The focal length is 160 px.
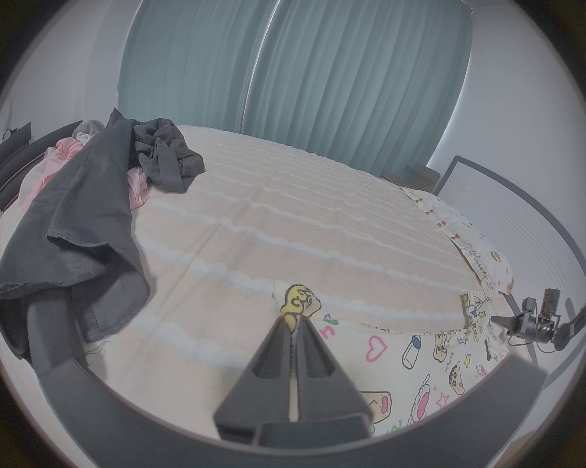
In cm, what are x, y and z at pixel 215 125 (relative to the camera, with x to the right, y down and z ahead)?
(-64.1, -91.0, 108.1)

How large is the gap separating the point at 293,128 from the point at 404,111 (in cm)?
94.6

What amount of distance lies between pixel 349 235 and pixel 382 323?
0.165 meters

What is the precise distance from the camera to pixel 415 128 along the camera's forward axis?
97.5 cm

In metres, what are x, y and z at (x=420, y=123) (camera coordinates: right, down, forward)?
(1.101, -0.953, 0.937)

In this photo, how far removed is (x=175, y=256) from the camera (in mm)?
154

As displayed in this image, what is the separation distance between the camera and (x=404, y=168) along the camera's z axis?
1.229 metres

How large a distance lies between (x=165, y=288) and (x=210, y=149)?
0.545m

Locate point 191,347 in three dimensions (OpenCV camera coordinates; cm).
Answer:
(-8.0, 9.0, 9.6)

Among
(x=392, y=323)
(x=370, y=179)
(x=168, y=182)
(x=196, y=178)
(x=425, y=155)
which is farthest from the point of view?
(x=425, y=155)

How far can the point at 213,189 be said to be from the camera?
0.938 ft

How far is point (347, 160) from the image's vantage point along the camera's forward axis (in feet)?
4.014

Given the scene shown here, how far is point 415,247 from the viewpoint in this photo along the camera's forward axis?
0.338 meters

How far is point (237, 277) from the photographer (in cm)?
16.0

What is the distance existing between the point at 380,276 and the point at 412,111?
153.6 centimetres

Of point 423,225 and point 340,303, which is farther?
point 423,225

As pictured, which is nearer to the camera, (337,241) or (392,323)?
(392,323)

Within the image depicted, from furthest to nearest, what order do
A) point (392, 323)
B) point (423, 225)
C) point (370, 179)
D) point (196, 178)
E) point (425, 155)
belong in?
point (425, 155), point (370, 179), point (423, 225), point (196, 178), point (392, 323)

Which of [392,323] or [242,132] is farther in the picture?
[242,132]

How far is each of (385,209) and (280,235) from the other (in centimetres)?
42.4

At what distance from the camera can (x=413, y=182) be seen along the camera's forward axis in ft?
3.821

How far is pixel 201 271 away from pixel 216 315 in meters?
0.052

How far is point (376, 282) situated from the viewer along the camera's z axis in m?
0.209
